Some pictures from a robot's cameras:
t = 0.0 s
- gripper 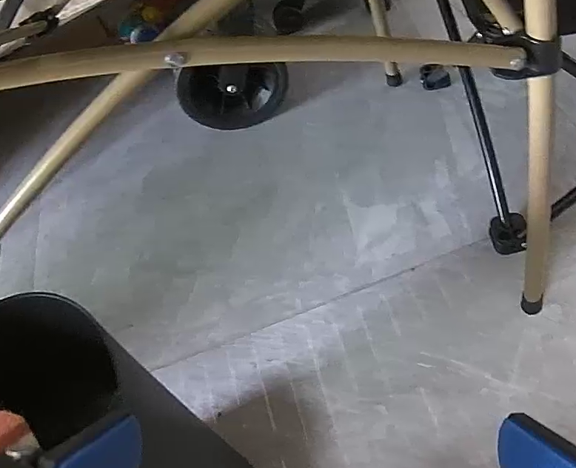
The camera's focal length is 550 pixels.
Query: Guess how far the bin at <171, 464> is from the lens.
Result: ~30 cm.
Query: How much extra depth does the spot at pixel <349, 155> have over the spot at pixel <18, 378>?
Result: ~34 cm.
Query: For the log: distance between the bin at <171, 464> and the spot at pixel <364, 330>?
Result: ~31 cm.
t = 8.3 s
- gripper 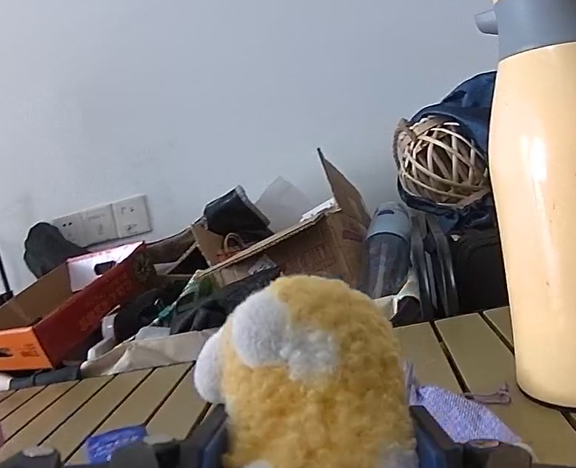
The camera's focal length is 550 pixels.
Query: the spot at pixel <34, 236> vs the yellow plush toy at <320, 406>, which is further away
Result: The spot at pixel <34, 236>.
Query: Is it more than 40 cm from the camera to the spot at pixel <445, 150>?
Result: Yes.
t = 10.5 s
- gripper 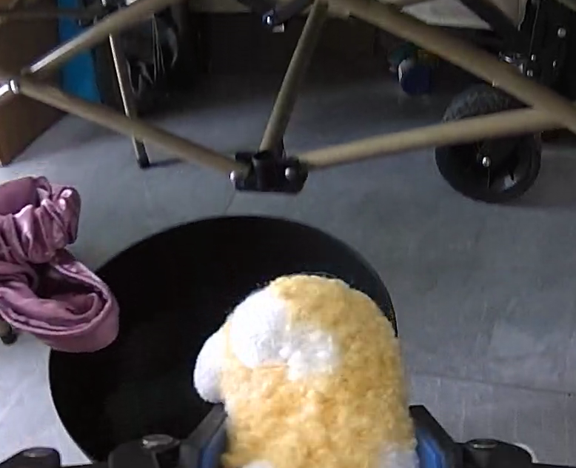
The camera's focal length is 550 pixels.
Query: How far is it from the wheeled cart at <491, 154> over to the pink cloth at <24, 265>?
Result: ~72 cm.
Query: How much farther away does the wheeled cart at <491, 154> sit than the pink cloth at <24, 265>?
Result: ~57 cm.
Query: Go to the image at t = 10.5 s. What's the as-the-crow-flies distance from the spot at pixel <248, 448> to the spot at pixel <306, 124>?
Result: ~100 cm.
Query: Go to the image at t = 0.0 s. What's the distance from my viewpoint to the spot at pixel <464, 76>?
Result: ~58 cm.
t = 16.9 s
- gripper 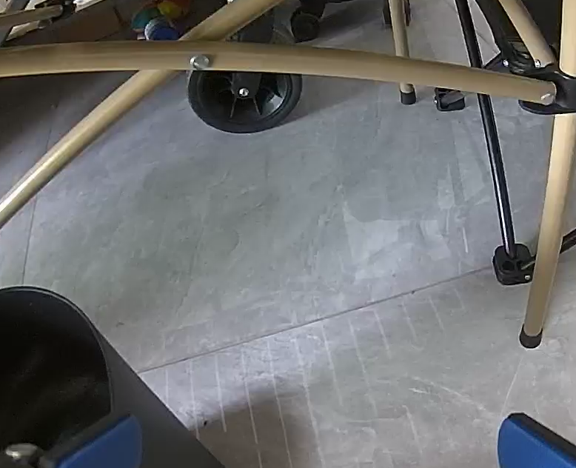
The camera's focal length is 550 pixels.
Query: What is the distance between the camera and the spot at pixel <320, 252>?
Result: ~65 cm.
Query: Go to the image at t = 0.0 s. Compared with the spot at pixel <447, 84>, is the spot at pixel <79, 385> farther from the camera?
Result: No.
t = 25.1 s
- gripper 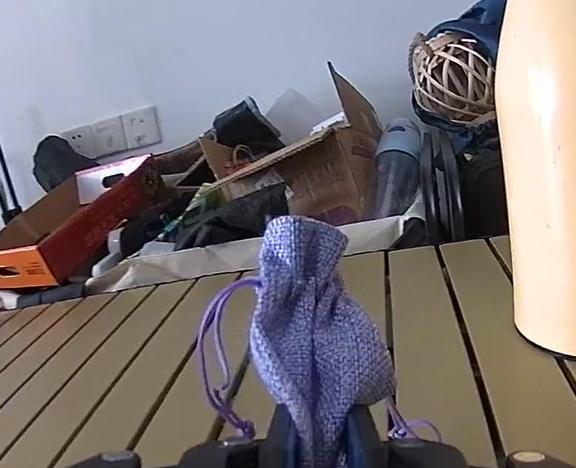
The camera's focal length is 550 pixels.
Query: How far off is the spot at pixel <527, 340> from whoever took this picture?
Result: ~37 cm.
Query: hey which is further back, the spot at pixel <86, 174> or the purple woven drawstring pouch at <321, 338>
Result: The spot at pixel <86, 174>.
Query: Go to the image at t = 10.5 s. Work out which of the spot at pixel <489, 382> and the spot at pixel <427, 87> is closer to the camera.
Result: The spot at pixel <489, 382>.
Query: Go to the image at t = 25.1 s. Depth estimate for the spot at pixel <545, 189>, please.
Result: ~32 cm.
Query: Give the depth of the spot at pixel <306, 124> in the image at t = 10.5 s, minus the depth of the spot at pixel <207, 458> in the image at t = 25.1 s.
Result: 98 cm.
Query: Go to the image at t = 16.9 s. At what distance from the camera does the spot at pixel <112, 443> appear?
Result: ~11 cm.
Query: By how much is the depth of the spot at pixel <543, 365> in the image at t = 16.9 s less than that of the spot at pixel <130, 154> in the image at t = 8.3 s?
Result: 78 cm.
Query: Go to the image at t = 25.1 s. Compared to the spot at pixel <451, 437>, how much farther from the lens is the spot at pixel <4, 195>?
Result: ~81 cm.
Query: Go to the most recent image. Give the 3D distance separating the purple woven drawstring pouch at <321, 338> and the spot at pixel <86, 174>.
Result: ~107 cm.
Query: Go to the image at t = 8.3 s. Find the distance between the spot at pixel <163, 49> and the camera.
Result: ~124 cm.
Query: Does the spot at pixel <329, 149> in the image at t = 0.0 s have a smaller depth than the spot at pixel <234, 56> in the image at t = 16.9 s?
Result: No.
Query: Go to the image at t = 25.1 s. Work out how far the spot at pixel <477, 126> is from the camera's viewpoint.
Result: ~98 cm.
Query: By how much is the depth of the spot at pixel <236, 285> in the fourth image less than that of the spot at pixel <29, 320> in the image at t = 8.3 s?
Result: 34 cm.
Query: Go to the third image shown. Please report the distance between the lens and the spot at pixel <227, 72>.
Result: ~130 cm.
